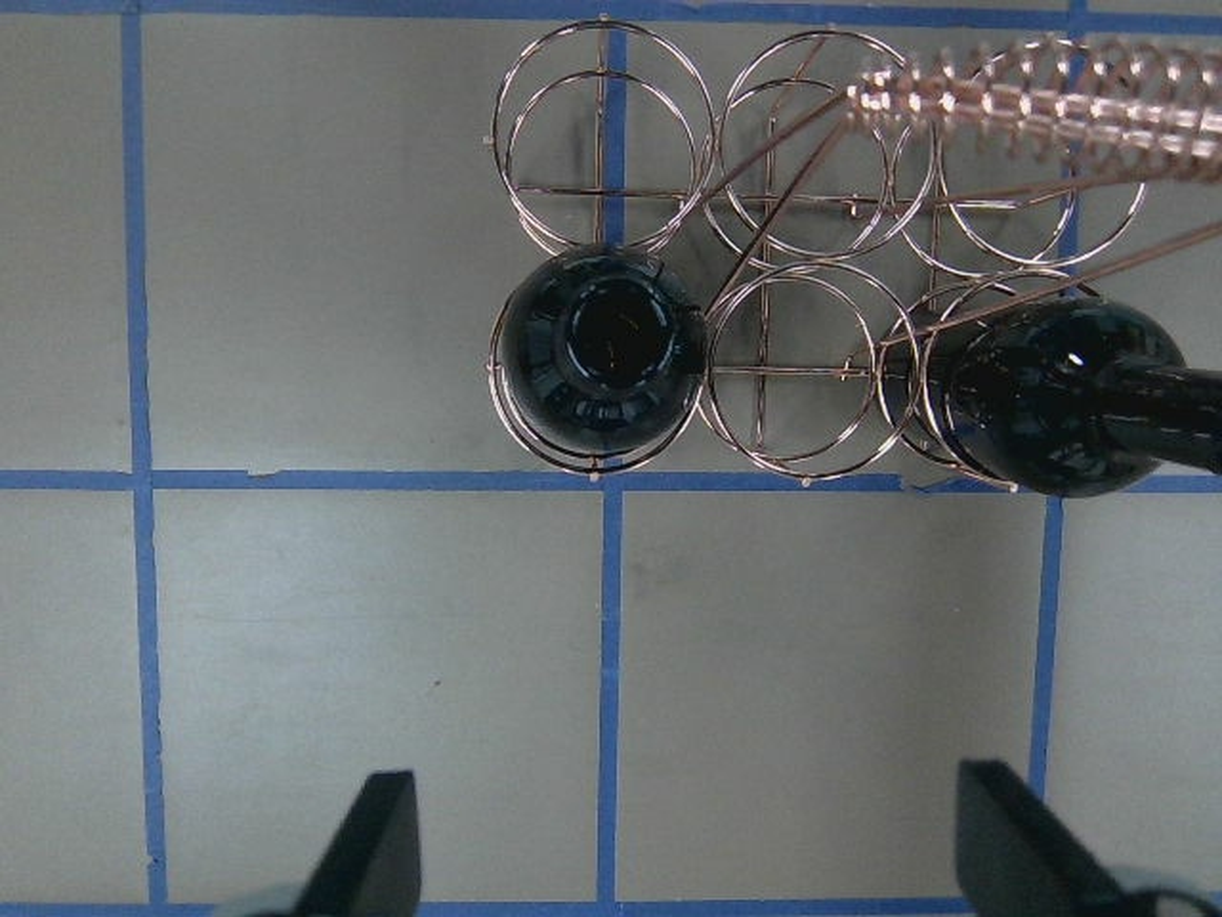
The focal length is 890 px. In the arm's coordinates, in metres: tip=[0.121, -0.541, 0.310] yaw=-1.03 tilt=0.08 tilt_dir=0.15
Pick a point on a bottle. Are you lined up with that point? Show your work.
Bottle: at (600, 325)
Going straight down, the gripper lands at: (621, 548)
Error right in the image ≈ -0.011 m
Error up in the image ≈ 0.096 m
Image right, in the arm's axes = (cos(yaw), sin(yaw)) = (cos(-1.03), sin(-1.03)) = (0.515, -0.857)
Image up, in the arm's axes = (-sin(yaw), cos(yaw)) = (0.857, 0.515)
Move = error right * image right + error up * image up = -0.011 * (0.515, -0.857) + 0.096 * (0.857, 0.515) = (0.077, 0.059) m
New position = tip + move = (0.121, -0.541) + (0.077, 0.059) = (0.198, -0.482) m
Length of the move = sqrt(0.077^2 + 0.059^2) = 0.097 m
Lined up (within 0.02 m)? 0.097 >= 0.02, so no
